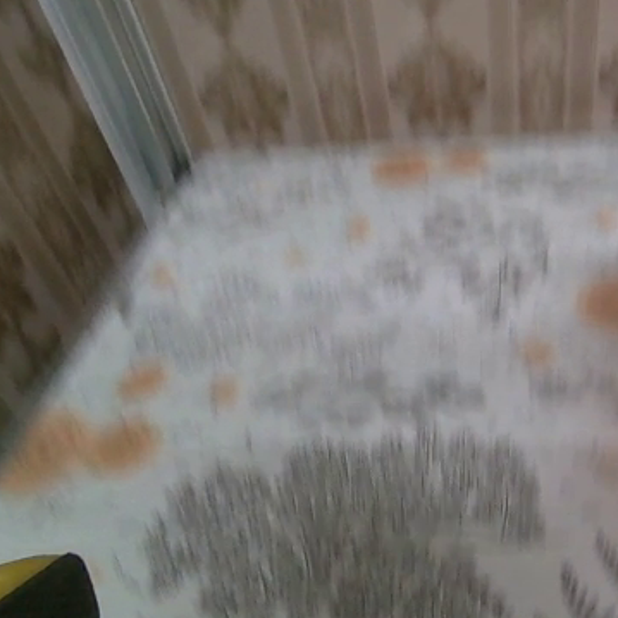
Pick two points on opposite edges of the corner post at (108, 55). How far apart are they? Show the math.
Physical size ≈ 5.6 cm
Opposite edges: (72, 73), (147, 37)
Apparent size = √((147 - 72)² + (73 - 37)²) = 83 px
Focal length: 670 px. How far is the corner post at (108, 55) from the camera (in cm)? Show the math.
Depth = focal length × physical size / apparent size = 670 × 5.6 / 83 = 45.2 cm
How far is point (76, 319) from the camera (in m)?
0.45
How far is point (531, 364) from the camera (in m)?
0.30
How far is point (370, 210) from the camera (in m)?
0.41
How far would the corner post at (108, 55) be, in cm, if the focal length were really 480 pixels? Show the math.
Depth = focal length × physical size / apparent size = 480 × 5.6 / 83 = 32.4 cm
